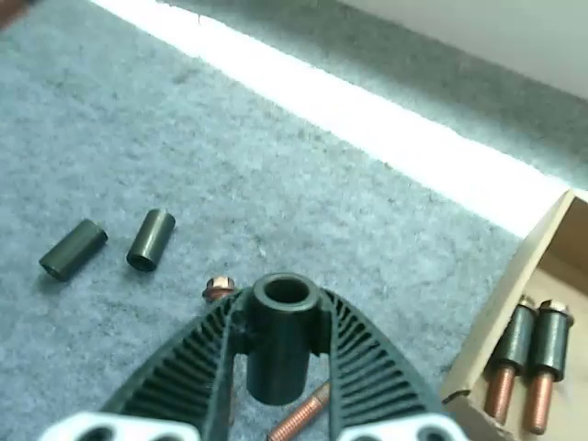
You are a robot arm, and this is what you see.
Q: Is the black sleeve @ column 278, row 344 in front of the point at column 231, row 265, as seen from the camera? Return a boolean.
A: true
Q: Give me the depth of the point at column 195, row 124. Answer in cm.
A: 32.4 cm
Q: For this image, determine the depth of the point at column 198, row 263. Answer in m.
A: 0.252 m
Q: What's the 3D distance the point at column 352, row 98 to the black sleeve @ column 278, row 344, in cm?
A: 29.5 cm
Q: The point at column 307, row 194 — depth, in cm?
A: 29.4 cm
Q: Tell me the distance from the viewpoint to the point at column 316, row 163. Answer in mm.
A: 312 mm
